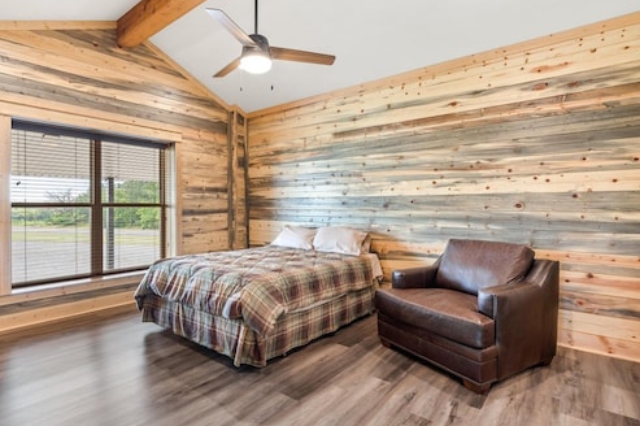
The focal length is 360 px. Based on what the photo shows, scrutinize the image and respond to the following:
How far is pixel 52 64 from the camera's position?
11.8 feet

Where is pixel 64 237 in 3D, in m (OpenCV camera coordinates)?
(-2.84, 0.26, 3.90)

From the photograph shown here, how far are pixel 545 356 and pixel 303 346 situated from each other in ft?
6.04

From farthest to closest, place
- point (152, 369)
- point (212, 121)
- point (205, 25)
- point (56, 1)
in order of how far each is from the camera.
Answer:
point (212, 121) > point (205, 25) > point (56, 1) > point (152, 369)

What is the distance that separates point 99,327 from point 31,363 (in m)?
0.79

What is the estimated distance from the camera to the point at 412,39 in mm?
3530

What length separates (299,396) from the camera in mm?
2367

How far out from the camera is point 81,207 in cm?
400

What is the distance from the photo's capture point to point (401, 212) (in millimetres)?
4153

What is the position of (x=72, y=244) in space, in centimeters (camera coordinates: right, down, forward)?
(-279, 35, 396)

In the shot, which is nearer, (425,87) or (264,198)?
(425,87)

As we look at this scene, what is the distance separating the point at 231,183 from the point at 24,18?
9.99 ft

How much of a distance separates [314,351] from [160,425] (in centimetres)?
135

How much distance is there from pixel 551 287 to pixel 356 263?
1.67m

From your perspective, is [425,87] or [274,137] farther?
[274,137]

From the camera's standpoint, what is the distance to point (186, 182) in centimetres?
488

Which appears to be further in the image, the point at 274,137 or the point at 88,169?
the point at 274,137

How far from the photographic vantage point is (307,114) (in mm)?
4983

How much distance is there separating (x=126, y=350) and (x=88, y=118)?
253 cm

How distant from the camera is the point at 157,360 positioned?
2832 millimetres

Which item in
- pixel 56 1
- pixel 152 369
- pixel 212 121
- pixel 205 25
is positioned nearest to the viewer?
pixel 152 369

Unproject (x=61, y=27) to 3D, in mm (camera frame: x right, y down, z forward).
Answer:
(-2741, -1963, 3626)

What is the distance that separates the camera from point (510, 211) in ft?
11.3
